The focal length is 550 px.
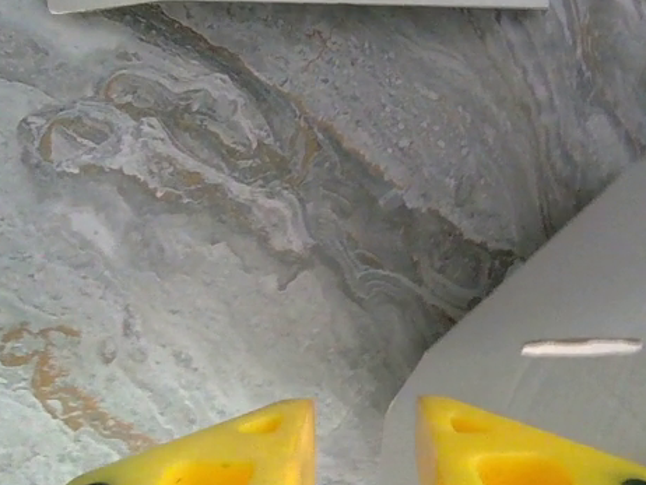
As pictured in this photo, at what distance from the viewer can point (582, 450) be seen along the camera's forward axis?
6.9cm

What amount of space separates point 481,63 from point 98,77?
183 millimetres

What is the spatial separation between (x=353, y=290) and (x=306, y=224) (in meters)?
0.034

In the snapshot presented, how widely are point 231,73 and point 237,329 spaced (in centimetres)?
9.3

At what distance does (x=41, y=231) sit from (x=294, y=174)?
0.089m

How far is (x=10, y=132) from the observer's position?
0.540 feet

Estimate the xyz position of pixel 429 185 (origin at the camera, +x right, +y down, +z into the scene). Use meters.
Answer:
(0.049, -0.026, 0.249)

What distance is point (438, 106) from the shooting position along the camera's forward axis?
9.99 inches

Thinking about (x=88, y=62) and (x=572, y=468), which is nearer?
(x=572, y=468)

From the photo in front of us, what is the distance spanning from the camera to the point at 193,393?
0.623 feet

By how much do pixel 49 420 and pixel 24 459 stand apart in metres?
0.012

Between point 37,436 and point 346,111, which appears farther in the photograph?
point 346,111

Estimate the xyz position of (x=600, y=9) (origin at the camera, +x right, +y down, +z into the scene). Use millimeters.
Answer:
(176, -148, 330)

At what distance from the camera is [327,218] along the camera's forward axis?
0.220 m

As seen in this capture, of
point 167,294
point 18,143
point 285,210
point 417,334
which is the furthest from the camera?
point 417,334

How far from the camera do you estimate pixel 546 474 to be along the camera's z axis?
0.226 ft

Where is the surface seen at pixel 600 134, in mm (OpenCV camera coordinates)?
(170, -66, 324)

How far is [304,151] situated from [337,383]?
9.3 cm

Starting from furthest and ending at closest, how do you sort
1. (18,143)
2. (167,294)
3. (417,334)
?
(417,334), (167,294), (18,143)

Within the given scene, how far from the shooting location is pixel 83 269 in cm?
17.4

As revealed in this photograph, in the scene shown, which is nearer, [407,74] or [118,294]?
[118,294]

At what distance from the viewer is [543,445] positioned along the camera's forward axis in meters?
0.070

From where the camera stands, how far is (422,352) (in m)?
0.243
